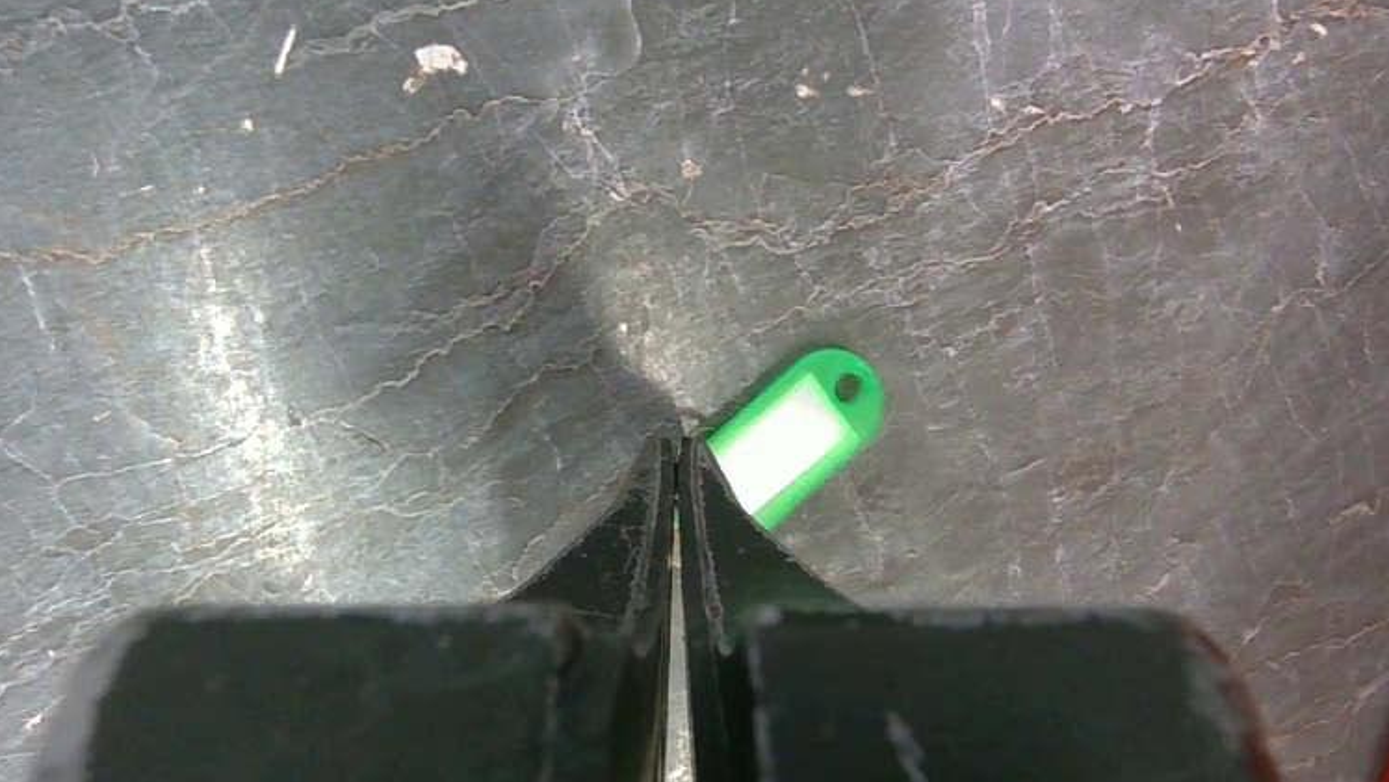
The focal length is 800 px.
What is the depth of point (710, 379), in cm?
15.6
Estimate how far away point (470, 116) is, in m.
0.13
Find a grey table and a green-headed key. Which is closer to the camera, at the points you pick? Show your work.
Grey table: pixel (275, 199), depth ≈ 13.0 cm
Green-headed key: pixel (801, 431), depth ≈ 15.6 cm
Depths: 13.0 < 15.6
Answer: grey table
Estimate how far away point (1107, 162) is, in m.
0.17
